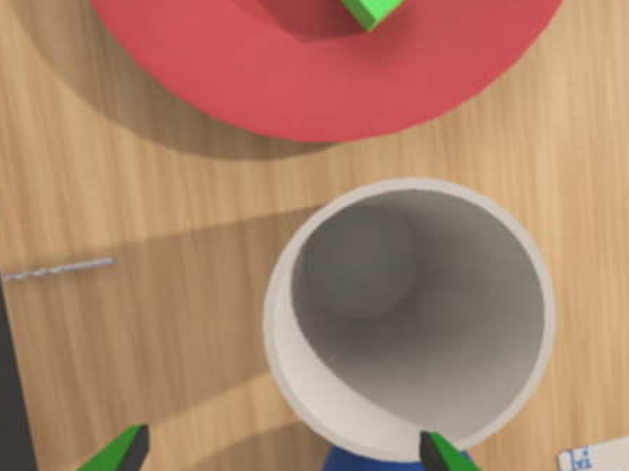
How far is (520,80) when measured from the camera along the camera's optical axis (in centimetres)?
22.7

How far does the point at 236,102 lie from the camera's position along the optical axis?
7.97 inches

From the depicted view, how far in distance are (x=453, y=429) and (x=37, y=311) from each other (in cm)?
18.1

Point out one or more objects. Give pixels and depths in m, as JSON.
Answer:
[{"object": "cup", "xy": [409, 318], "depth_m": 0.219}]

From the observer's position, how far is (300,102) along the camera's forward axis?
0.679ft

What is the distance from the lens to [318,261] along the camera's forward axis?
22.9cm

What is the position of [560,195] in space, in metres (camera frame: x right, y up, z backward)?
(0.107, 0.018, -0.236)

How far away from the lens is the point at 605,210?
0.782ft

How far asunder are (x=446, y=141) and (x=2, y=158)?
193mm

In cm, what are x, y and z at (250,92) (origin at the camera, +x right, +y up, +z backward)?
(-2.6, 5.7, -20.5)

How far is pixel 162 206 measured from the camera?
22.4 cm

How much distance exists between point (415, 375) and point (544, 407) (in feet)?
0.328

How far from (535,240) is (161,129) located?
0.172m

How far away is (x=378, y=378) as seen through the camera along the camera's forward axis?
187 mm

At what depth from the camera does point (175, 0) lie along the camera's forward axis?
0.202 metres
